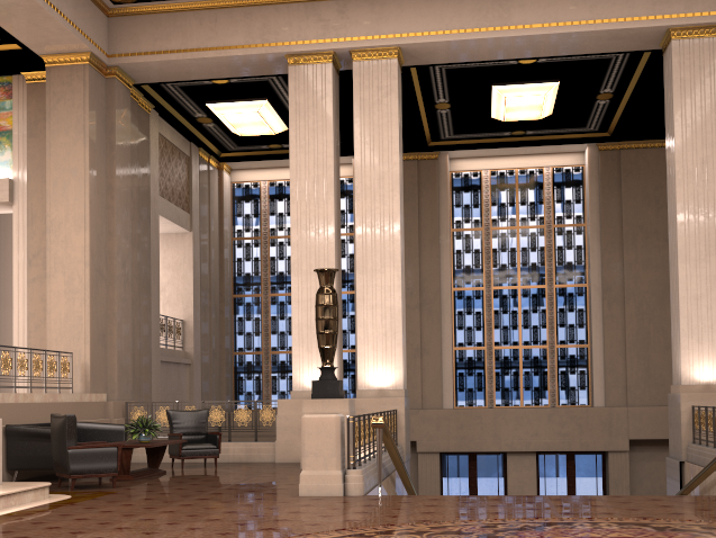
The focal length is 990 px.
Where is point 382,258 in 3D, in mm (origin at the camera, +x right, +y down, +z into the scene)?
(376, -154, 15292)

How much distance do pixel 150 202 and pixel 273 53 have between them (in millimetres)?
3978

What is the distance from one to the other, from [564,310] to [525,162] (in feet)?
11.2

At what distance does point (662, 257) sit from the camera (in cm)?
2132

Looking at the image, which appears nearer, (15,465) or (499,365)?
(15,465)

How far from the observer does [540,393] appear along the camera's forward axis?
72.0ft

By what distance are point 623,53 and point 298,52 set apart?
514 cm

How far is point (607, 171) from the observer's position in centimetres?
2174

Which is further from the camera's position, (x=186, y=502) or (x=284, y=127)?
(x=284, y=127)

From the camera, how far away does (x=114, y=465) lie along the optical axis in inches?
425

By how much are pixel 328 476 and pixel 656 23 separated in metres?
9.06

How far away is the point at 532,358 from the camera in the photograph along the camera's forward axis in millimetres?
22043

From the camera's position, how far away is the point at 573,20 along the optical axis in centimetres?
1520

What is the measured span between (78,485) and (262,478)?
85.8 inches

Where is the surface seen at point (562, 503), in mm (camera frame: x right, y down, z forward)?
(1830, 2095, 8764)

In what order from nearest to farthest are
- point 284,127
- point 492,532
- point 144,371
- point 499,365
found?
point 492,532, point 144,371, point 284,127, point 499,365

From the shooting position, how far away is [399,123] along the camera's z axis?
15702mm

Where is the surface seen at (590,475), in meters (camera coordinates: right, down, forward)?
(5.00, 4.43, 21.12)

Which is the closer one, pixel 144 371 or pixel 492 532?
pixel 492 532

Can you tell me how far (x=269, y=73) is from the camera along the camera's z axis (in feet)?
54.9

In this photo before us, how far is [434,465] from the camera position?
69.2 feet

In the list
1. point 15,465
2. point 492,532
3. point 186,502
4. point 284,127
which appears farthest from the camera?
point 284,127

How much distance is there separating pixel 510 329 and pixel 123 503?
559 inches
